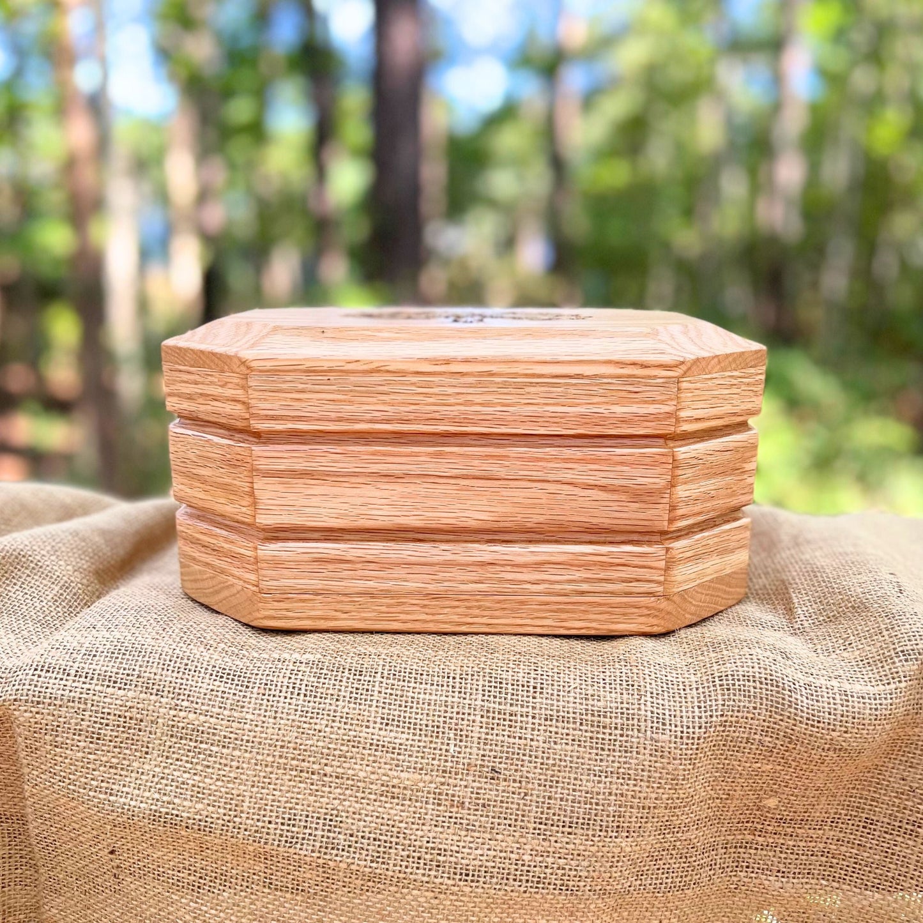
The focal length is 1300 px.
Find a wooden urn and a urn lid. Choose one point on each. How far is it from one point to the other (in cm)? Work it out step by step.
Wooden urn: at (462, 470), depth ≈ 57.8 cm
Urn lid: at (462, 372), depth ≈ 56.5 cm
Difference in the image plane ≈ 4.3 cm
Depth difference = 57.8 - 56.5 = 1.3 cm
Distance = √(difference in the image plane² + depth difference²) = √(4.3² + 1.3²) = 4.5 cm
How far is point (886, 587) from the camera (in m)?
0.628
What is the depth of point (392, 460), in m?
0.579
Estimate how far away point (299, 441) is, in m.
0.580
